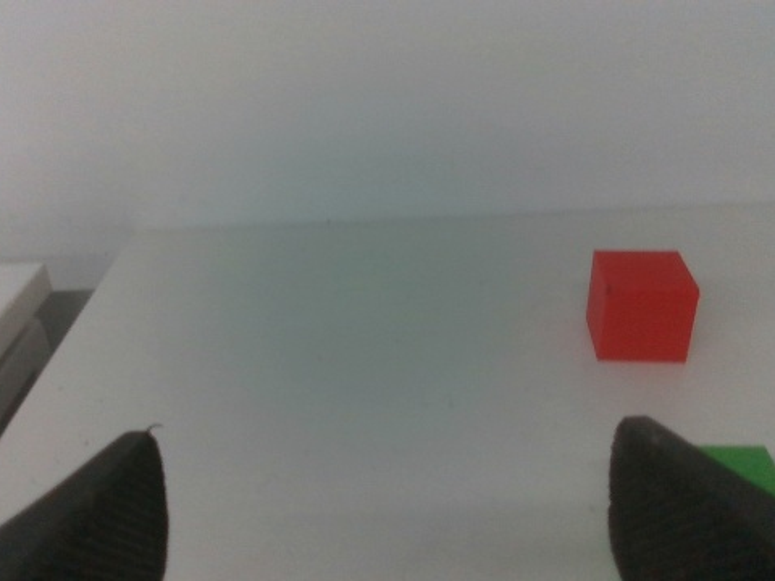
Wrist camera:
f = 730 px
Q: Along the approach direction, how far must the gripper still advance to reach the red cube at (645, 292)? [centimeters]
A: 29.9 cm
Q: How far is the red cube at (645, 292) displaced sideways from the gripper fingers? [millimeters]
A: 161 mm to the right
